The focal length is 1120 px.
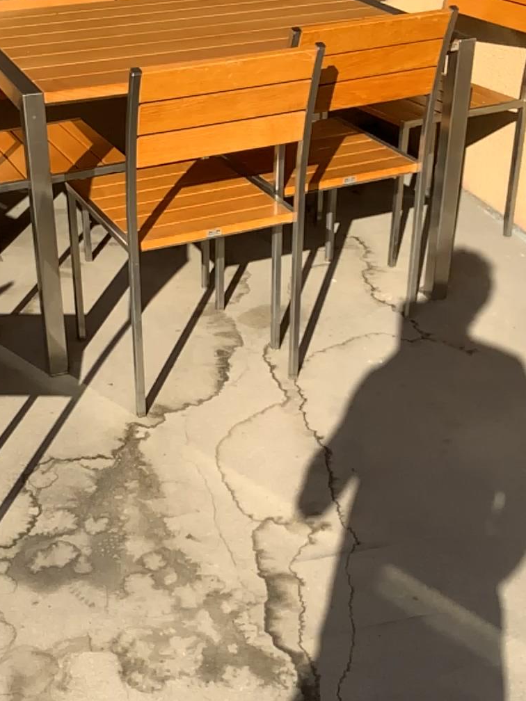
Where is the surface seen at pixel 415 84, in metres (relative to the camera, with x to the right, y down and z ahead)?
(0.37, -0.65, 2.85)

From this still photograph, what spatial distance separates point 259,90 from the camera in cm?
251

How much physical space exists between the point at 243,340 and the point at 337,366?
284 mm

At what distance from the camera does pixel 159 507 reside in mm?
2418

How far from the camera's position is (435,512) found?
7.93 ft

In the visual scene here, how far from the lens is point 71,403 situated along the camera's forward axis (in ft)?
9.14

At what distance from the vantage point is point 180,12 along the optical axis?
3.36 m

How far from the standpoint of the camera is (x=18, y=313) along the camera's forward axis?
324 cm

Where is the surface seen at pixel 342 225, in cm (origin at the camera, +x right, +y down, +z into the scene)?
(27, -42, 388)

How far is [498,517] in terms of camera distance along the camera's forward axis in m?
2.40

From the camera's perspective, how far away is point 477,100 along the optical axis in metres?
3.85

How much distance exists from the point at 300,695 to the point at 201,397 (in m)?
1.05

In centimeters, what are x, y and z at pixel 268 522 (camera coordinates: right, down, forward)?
(1, 37, 238)

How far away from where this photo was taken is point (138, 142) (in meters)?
2.39
